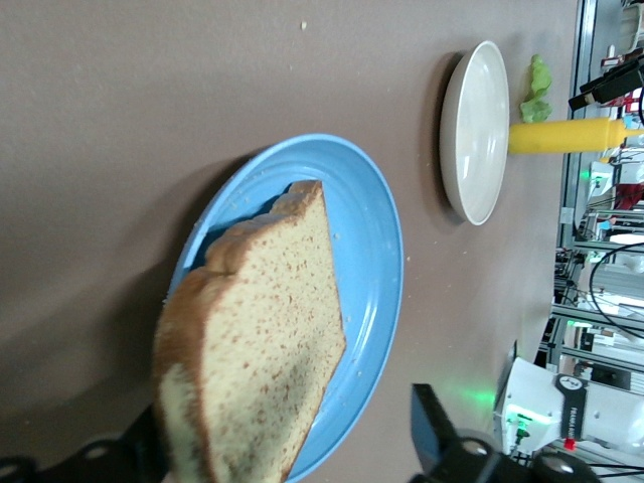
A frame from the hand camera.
[INFO] pixel of the bread: x=257, y=351
